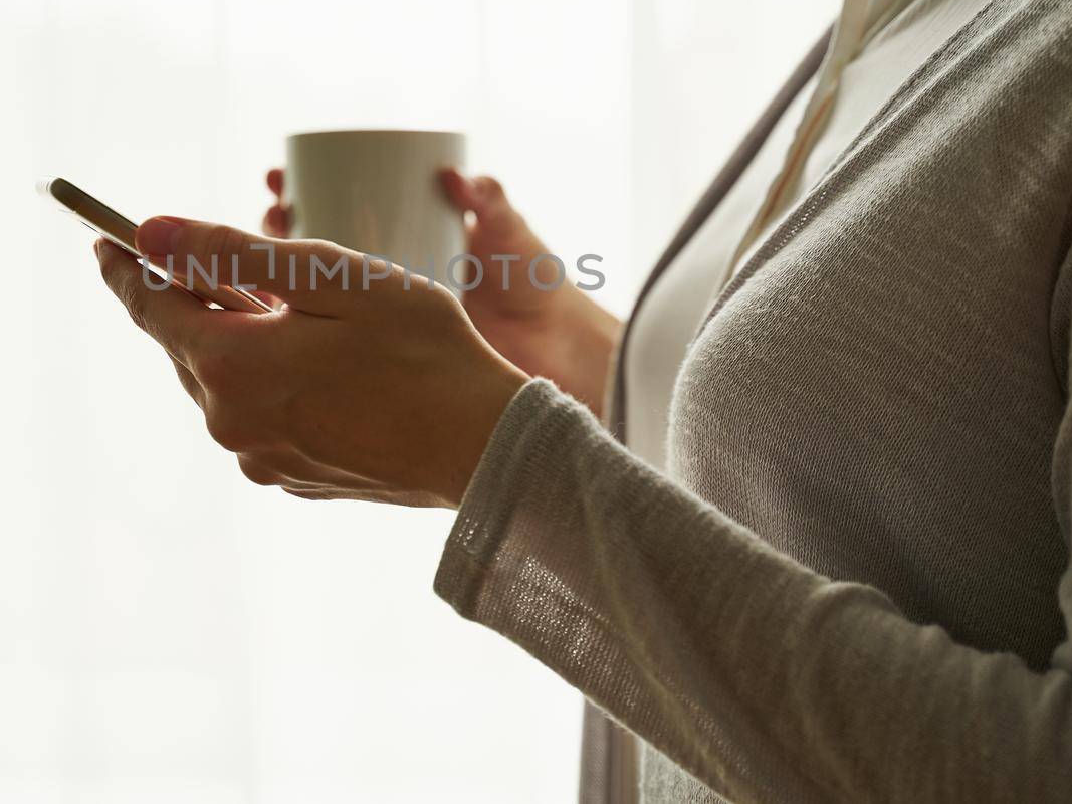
[request] How far does the camera sit from the smartphone?
[reply] 67.4 cm
[request] What's the range from the camera to the white ceramic mug seen at (380, 195)?
[reply] 80.8 cm
